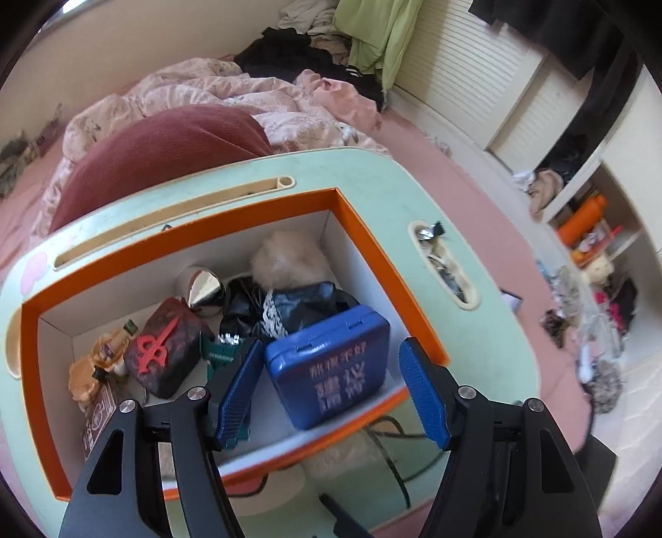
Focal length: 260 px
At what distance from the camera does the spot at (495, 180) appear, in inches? Roughly 26.5 inches.
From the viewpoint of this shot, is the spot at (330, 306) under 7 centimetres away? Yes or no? No.
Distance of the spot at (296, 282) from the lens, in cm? 14.9 centimetres from the camera.
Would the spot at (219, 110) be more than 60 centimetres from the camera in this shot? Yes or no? No.
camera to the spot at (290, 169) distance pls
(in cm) It's about 26.0 centimetres away.
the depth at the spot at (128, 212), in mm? Estimated at 194 millimetres.
